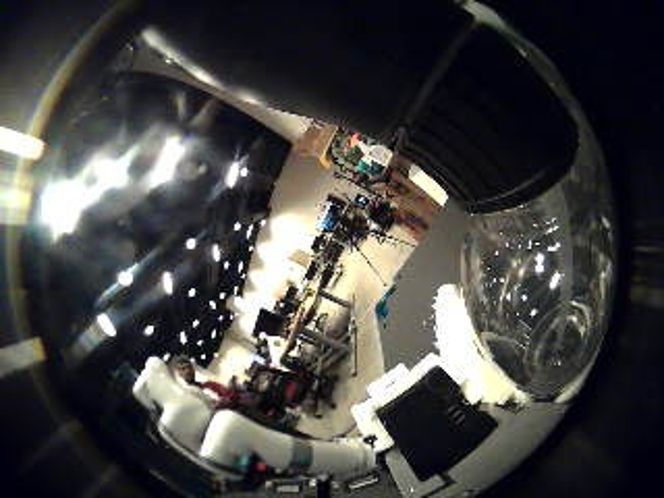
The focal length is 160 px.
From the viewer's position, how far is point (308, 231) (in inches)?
228.08

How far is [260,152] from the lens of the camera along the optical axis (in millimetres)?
4246

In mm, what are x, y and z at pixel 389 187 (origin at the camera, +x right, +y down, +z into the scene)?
(439, -436, 1087)

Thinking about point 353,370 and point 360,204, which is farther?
point 360,204

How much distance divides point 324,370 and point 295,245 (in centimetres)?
444.6

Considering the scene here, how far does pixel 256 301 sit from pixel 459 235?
6952 mm

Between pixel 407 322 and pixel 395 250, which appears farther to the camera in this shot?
pixel 395 250

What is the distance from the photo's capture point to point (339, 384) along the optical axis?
1609 millimetres

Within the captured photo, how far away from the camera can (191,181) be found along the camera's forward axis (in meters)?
2.640

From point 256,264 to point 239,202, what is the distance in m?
2.727

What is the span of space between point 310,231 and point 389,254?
3.774 metres

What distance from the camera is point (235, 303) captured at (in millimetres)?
5623

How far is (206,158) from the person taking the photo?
2704mm

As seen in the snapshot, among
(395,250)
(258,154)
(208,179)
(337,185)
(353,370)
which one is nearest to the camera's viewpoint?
(353,370)

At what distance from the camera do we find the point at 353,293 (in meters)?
2.955

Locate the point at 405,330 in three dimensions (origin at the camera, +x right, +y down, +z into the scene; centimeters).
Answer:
(15.1, 17.0, 27.2)

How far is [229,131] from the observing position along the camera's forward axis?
112.59 inches

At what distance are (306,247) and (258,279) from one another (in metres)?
2.436

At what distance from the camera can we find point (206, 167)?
111.30 inches

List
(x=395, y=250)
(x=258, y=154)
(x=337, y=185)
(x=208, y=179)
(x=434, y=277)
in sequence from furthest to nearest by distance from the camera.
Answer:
(x=337, y=185) → (x=258, y=154) → (x=208, y=179) → (x=395, y=250) → (x=434, y=277)

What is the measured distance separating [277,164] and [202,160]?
3.051 m

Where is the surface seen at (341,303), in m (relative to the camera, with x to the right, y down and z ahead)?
(0.187, 0.972, 2.542)

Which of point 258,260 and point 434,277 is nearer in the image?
point 434,277
